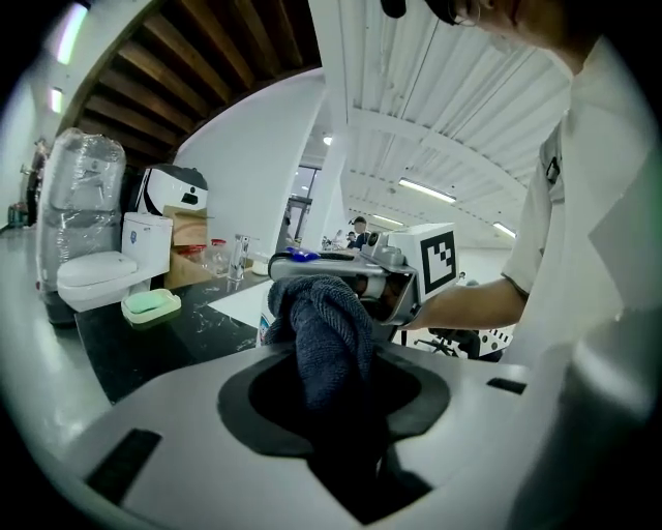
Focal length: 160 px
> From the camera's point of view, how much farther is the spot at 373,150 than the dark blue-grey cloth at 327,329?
223.2 centimetres.
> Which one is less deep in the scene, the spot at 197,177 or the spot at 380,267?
The spot at 380,267.
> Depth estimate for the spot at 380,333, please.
15.9 centimetres.
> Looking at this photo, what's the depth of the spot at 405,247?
13.7 centimetres.
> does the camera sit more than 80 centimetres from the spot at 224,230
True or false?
True.
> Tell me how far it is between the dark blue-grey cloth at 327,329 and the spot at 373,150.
307.8 centimetres.
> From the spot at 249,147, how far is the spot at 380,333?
167.4 centimetres.
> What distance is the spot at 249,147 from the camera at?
112.1 centimetres.
